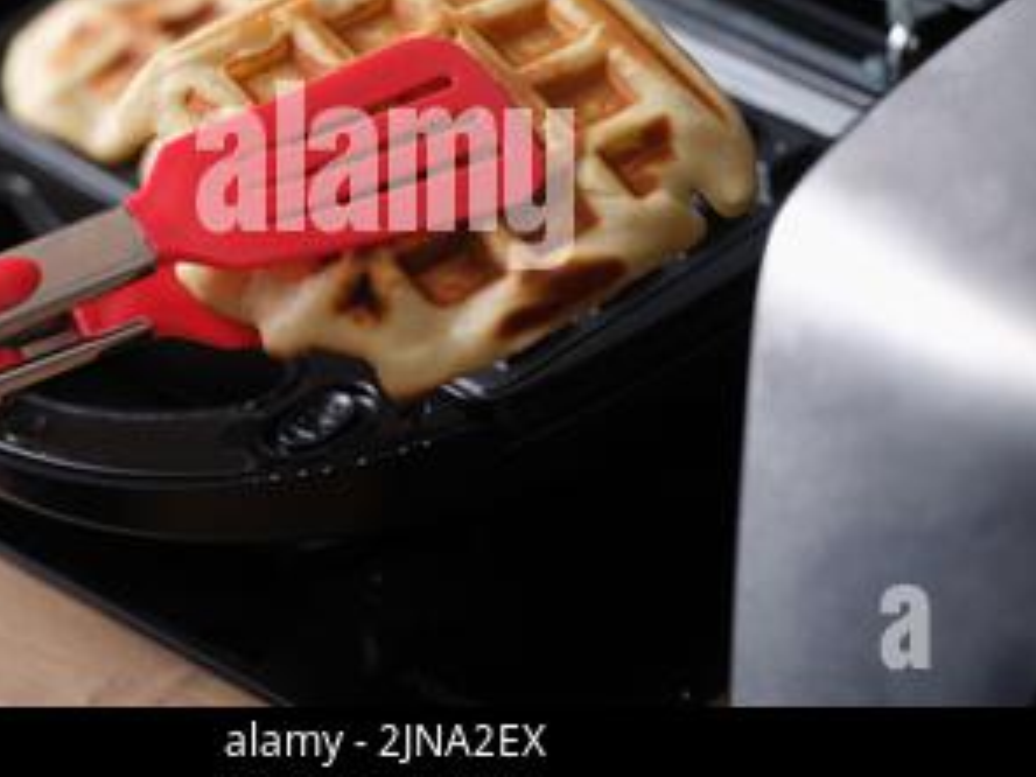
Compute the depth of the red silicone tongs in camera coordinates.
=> About 801 mm.
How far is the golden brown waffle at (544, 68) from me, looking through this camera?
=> About 858 mm.
